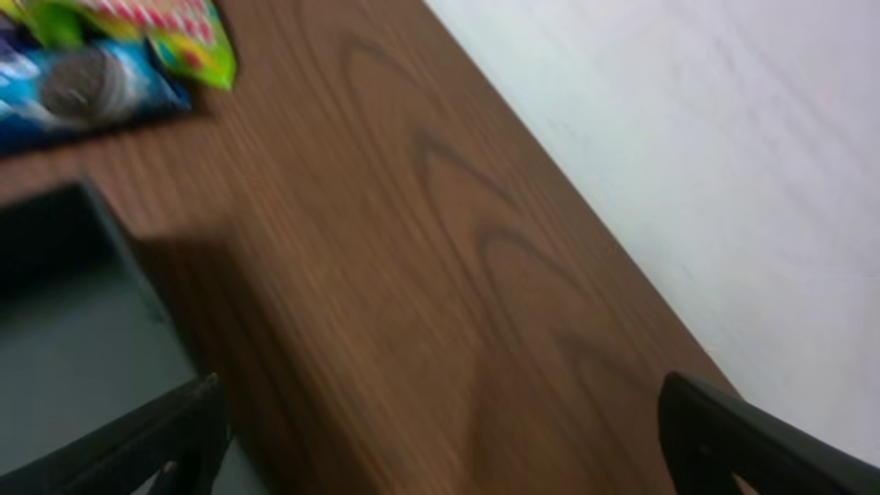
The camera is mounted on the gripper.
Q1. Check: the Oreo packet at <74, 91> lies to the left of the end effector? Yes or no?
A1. yes

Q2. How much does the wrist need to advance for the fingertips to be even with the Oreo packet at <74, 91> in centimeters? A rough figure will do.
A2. 20

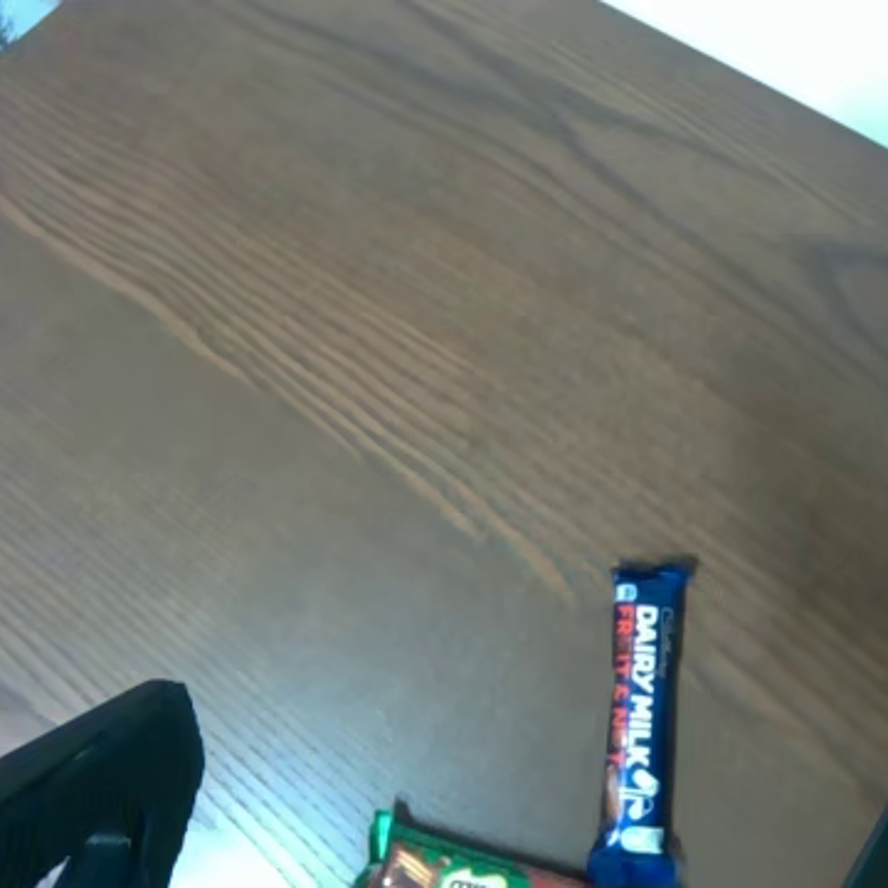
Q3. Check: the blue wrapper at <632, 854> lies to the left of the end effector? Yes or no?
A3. no

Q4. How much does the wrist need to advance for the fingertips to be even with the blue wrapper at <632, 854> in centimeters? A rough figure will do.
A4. 17

